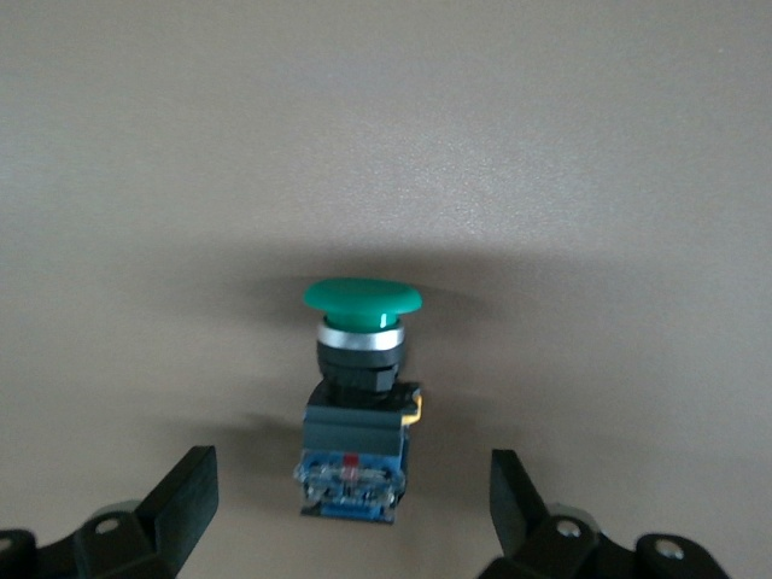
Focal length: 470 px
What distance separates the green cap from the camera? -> 146 millimetres
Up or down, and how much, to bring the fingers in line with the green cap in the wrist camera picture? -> 57 millimetres up
